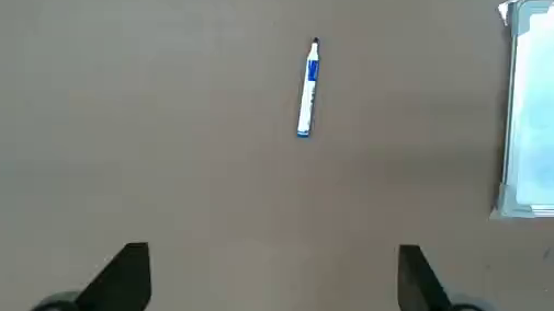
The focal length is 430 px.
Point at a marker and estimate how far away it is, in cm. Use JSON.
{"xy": [313, 58], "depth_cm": 58.2}
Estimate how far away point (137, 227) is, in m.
0.628
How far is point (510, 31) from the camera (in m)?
0.573
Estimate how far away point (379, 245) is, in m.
0.616
